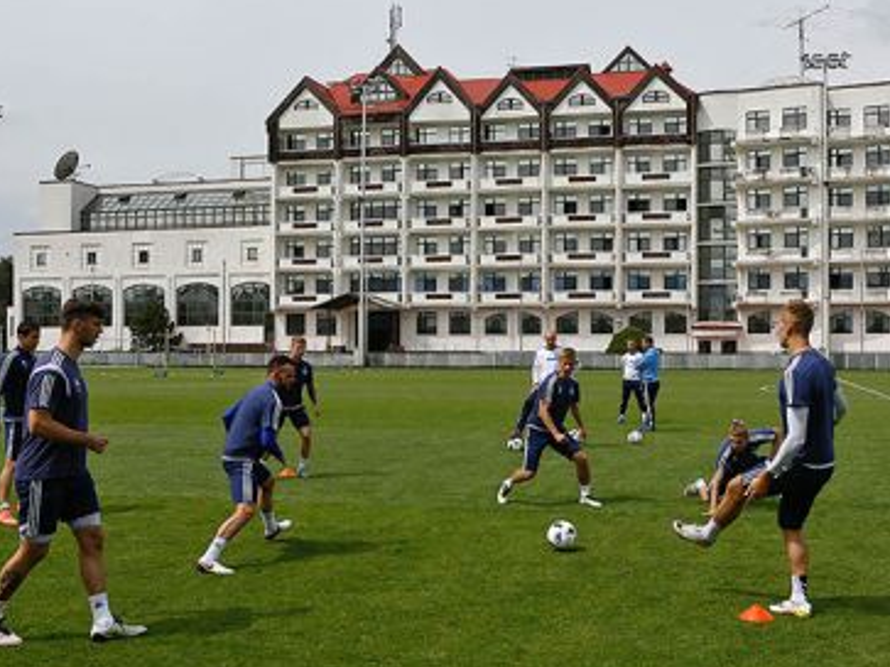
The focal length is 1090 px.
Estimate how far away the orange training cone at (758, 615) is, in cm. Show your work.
Edge pixels: (738, 616), (774, 618)
Physical size ≈ 28.0 cm
Size in the image = √((774 - 738)² + (618 - 616)²) = 36 px
Depth = focal length × physical size / size in the image = 1090 × 28.0 / 36 = 847.8 cm
